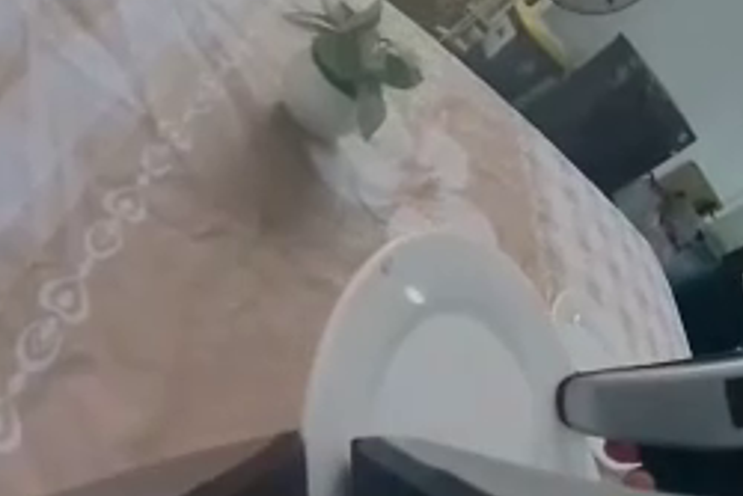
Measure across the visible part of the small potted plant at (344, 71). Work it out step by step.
Physical span ≈ 7.7 cm
Endpoints: (286, 71), (420, 71)
Span in the image = 420 - 286 = 134 px
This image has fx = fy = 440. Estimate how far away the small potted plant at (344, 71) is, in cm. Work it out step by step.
Depth = focal length · physical span / span in the image = 440 · 7.7 / 134 = 25.3 cm
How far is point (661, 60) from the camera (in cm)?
238.7
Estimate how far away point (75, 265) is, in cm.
16.1
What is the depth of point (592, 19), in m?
2.380
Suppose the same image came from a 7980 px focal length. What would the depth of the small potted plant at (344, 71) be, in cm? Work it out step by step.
Depth = focal length · physical span / span in the image = 7980 · 7.7 / 134 = 458.6 cm
